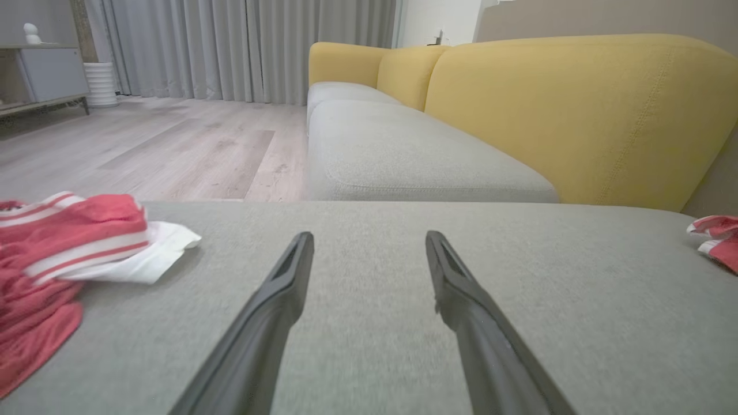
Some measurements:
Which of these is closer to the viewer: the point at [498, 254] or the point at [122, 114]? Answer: The point at [498, 254].
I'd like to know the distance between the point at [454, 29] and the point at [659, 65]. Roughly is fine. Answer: 1.7 m.
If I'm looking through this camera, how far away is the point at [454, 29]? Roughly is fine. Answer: 1.8 m.
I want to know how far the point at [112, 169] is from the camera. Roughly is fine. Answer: 1.3 m.
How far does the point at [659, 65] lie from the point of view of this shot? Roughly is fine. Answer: 0.5 m.
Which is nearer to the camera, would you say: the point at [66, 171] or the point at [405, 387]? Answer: The point at [405, 387].
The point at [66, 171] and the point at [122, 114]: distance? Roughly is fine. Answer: 1.3 m.
